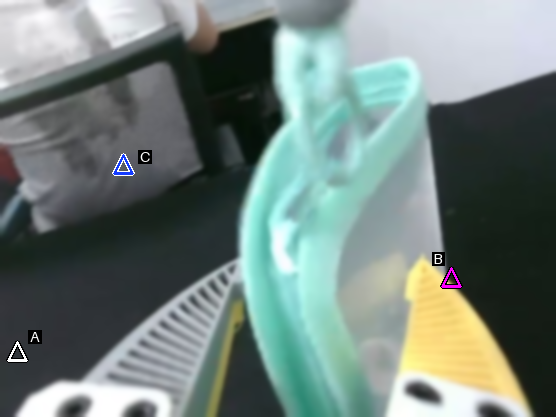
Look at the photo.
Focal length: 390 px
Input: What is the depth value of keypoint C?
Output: 0.620 m
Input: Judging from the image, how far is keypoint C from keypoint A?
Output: 0.325 m
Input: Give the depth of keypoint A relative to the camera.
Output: 0.361 m
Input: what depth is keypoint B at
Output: 0.327 m
